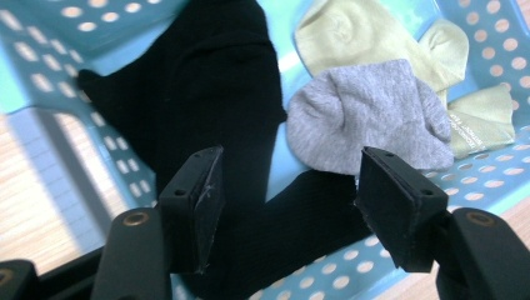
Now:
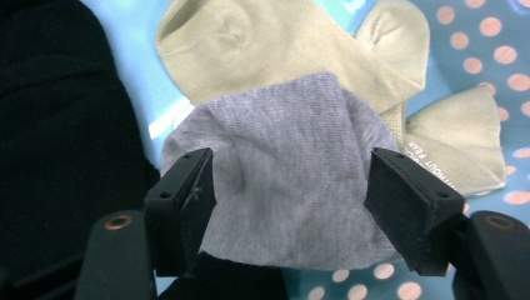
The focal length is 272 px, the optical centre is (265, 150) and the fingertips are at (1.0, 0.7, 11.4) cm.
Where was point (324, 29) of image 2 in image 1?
[400, 36]
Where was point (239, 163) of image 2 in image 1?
[343, 110]
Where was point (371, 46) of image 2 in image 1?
[429, 51]
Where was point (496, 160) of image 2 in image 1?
[509, 130]
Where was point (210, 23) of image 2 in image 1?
[329, 24]
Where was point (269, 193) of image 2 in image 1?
[366, 126]
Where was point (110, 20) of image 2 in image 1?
[268, 16]
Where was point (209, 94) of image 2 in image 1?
[322, 68]
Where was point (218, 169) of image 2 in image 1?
[327, 115]
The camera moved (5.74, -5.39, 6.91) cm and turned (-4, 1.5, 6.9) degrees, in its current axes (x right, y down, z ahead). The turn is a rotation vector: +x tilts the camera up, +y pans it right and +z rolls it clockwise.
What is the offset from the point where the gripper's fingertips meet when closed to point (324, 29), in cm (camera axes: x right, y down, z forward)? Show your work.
In image 1: (400, 36)
Lens distortion: small
Without the rotation = (400, 36) rotated by (4, -1.5, -6.9) degrees = (380, -1)
Disparity in x = 380 - 324 = 56 px
Pixels from centre = 380 - 265 = 115 px
Depth = (focal length × move right - pixels from centre × move ahead) / disparity = (272 × 5.74 - 115 × 6.91) / 56 = (1561.28 - 794.65) / 56 = 766.63 / 56 = 13.7 cm
Right of the camera = (x - centre x) × depth / focal length = (324 - 265) × 13.7 / 272 = 3.0 cm
Down from the camera = (y - centre y) × depth / focal length = (29 - 150) × 13.7 / 272 = -6.1 cm
Offset = (right, down, depth) - fingertips = (3.0, -6.1, 13.7) - (1.0, 0.7, 11.4) = (2.0, -6.8, 2.3) cm
Between the fingers? no
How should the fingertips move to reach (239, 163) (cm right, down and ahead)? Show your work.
In image 1: (343, 110)
Lens distortion: small
Without the rotation = (343, 110) rotated by (4, -1.5, -6.9) degrees = (330, 82)
Disparity in x = 330 - 239 = 91 px
Pixels from centre = 330 - 265 = 65 px
Depth = (focal length × move right - pixels from centre × move ahead) / disparity = (272 × 5.74 - 65 × 6.91) / 91 = (1561.28 - 449.15) / 91 = 1112.13 / 91 = 12.2 cm
Right of the camera = (x - centre x) × depth / focal length = (239 - 265) × 12.2 / 272 = -1.2 cm
Down from the camera = (y - centre y) × depth / focal length = (163 - 150) × 12.2 / 272 = 0.6 cm
Offset = (right, down, depth) - fingertips = (-1.2, 0.6, 12.2) - (1.0, 0.7, 11.4) = (-2.2, -0.1, 0.8) cm
Between the fingers? maybe
